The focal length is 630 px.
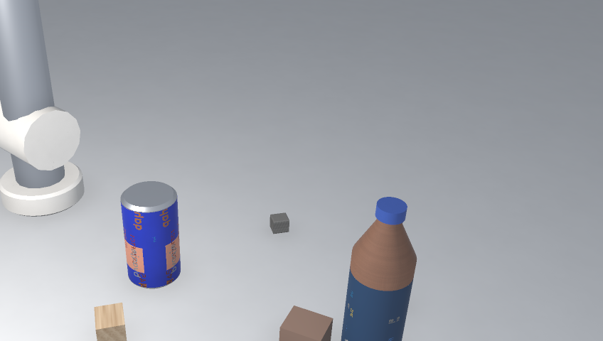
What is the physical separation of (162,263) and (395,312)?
0.965 feet

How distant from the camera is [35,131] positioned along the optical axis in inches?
33.26

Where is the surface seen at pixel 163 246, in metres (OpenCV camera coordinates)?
(-0.166, 0.091, 0.758)

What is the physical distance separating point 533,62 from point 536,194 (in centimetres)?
67.9

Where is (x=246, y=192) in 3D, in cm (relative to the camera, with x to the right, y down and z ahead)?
(-8.7, 3.4, 99.6)

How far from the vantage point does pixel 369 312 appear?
64.7cm

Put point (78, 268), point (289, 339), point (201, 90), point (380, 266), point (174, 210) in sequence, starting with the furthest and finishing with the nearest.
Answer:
point (201, 90)
point (78, 268)
point (174, 210)
point (289, 339)
point (380, 266)

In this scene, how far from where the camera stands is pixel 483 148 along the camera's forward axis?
3.850ft

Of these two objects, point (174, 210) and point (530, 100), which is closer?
point (174, 210)

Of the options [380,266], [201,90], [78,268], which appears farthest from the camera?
[201,90]

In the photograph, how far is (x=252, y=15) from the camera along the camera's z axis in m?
1.812

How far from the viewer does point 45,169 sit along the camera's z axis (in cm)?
88.0

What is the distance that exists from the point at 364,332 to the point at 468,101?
2.708 ft

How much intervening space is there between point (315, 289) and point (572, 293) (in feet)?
1.107

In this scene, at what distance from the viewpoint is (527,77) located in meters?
1.513

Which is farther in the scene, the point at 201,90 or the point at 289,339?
the point at 201,90

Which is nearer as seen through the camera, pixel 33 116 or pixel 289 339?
pixel 289 339

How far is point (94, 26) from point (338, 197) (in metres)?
0.980

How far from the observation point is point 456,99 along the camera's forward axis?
136.7 centimetres

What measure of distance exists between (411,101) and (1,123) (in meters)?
0.808

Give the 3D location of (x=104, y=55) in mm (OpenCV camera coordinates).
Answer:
(-458, -267, 1473)

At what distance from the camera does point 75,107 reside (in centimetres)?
122.4

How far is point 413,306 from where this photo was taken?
0.789m
